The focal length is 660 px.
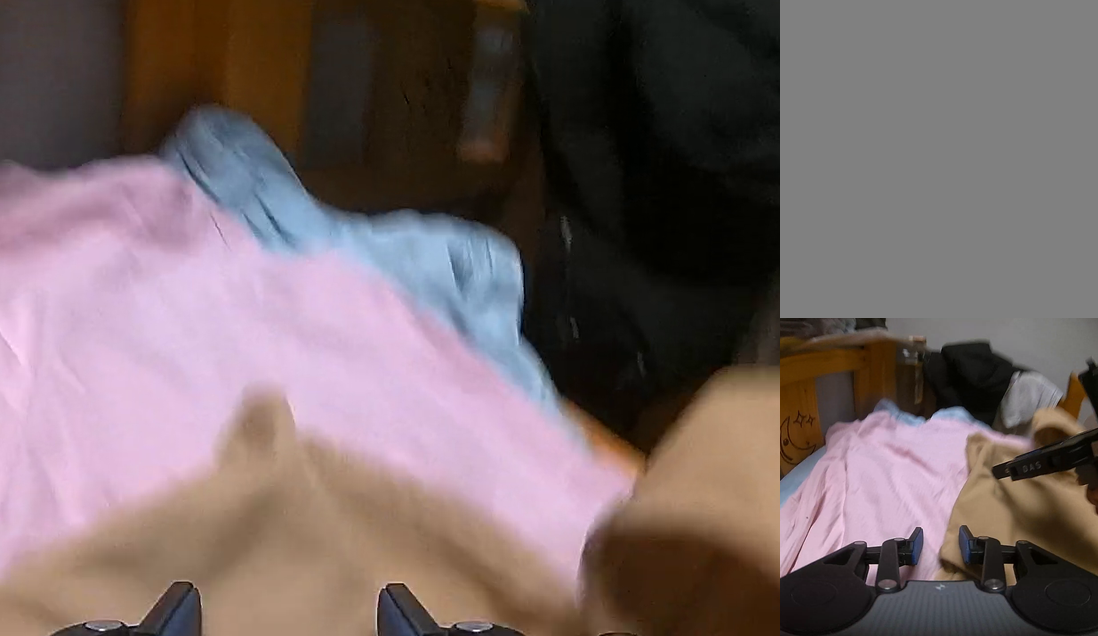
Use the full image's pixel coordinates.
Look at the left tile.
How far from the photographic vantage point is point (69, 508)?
192 millimetres

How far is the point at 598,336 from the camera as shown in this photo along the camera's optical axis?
0.563 m

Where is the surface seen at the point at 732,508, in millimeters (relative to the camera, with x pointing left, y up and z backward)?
(-82, -40, -138)

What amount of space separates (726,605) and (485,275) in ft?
0.701

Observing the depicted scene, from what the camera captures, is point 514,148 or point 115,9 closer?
point 115,9

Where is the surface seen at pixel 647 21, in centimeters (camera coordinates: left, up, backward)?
(-22.2, 25.6, -49.5)

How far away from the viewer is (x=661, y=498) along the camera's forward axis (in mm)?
146

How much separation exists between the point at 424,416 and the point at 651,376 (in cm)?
35.6

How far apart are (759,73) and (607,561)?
1.550 ft

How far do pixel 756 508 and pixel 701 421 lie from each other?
3.3cm

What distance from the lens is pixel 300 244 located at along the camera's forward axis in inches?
15.97

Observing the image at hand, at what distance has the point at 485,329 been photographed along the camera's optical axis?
30.6 centimetres

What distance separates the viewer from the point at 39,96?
374 millimetres

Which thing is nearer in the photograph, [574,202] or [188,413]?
[188,413]

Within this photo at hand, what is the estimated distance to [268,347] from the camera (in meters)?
0.279

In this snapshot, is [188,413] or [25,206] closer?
[188,413]

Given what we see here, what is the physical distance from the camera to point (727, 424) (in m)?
0.161
